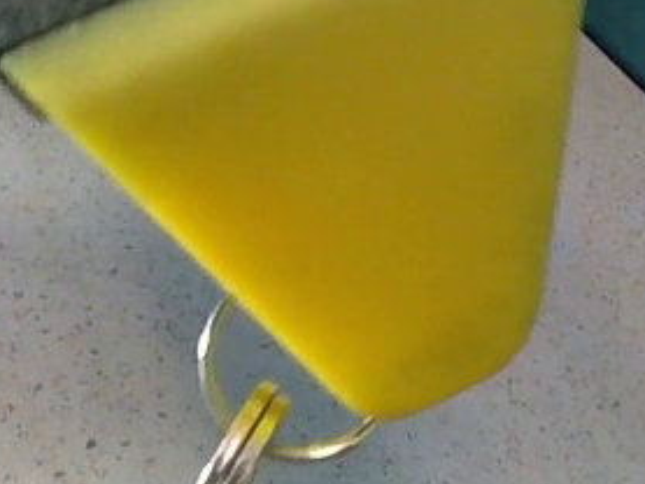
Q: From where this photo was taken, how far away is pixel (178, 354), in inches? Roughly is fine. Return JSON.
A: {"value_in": 14}
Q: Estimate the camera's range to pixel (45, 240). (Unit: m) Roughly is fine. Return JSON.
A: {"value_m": 0.36}
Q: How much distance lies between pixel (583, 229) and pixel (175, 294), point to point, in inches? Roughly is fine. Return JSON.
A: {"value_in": 10}
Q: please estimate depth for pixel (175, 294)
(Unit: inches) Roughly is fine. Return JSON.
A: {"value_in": 15}
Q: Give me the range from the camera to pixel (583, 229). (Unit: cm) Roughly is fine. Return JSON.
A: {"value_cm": 53}
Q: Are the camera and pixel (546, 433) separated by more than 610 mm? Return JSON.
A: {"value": false}
